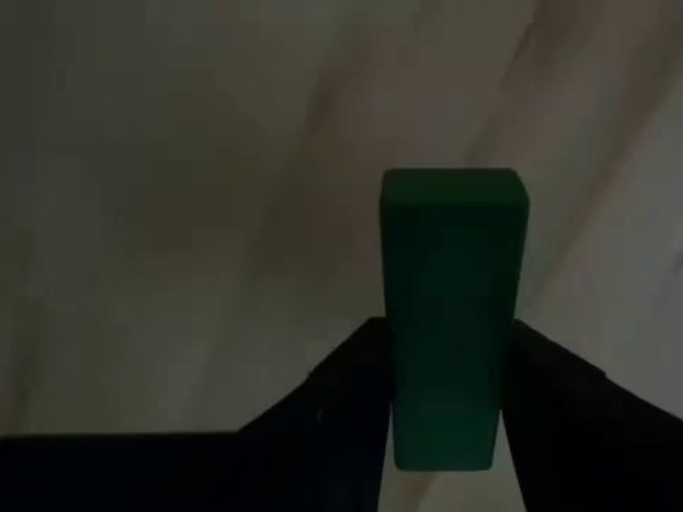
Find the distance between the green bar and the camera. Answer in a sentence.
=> The picture puts the green bar at a depth of 7.5 cm.
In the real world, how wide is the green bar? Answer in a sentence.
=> The breadth of the green bar is about 2.3 cm.
